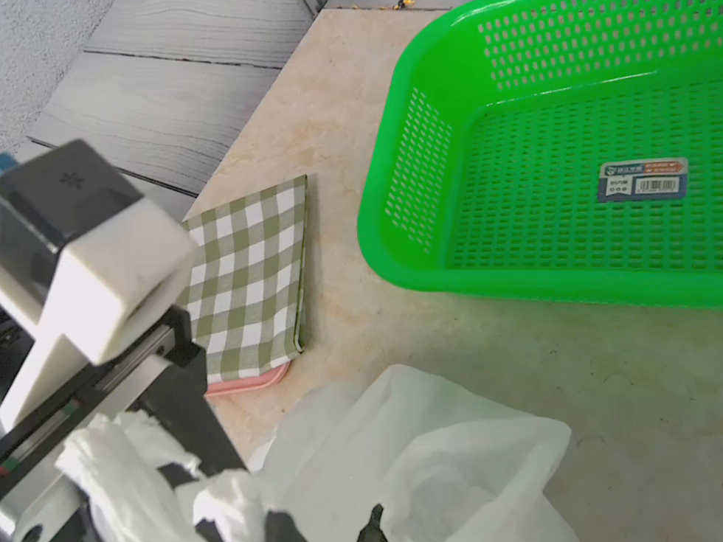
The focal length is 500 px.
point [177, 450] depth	156 millimeters
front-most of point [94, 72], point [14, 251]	Point [14, 251]
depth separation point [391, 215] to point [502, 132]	73 millimeters
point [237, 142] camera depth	682 millimeters
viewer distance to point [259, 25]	723 millimeters
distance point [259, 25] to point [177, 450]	703 millimeters
